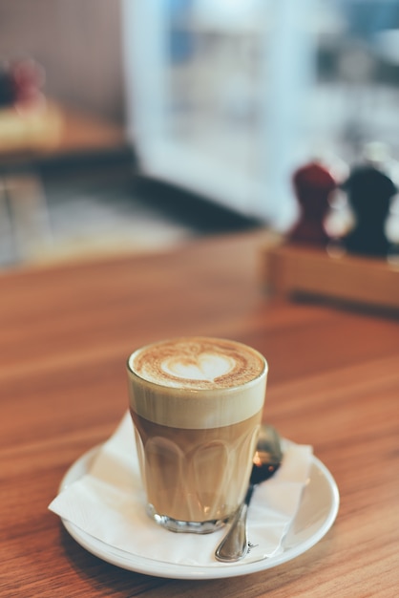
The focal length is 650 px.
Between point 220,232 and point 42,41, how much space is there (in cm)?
231

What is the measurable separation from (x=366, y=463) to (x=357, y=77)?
9.71 feet

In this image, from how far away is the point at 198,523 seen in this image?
0.49 meters

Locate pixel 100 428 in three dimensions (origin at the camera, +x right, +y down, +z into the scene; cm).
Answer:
(-10, 13, 64)

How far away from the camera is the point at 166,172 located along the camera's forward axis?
5.06 metres

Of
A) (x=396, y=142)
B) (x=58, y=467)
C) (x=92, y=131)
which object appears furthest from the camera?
(x=396, y=142)

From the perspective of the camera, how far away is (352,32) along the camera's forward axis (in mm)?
3113

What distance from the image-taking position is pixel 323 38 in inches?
128

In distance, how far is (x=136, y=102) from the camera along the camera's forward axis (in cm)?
541

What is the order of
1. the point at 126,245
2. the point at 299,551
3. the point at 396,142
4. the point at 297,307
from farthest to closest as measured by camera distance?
1. the point at 396,142
2. the point at 126,245
3. the point at 297,307
4. the point at 299,551

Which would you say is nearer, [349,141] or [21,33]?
[349,141]

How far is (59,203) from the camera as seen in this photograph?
4.78 metres

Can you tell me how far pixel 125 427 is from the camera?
598 mm

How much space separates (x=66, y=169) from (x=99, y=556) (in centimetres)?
161

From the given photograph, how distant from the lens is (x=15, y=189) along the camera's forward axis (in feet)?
10.6

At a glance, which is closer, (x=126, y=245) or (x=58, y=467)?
(x=58, y=467)

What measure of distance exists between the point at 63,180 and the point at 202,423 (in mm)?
4896

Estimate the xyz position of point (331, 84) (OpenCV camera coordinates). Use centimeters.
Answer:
(68, -110, 335)

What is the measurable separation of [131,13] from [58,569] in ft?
17.3

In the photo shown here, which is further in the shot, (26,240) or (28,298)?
(26,240)

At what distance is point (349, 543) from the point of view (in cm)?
48

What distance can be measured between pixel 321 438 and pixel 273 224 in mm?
3101

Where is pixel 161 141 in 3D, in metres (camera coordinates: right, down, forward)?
(-0.31, -1.29, 5.35)
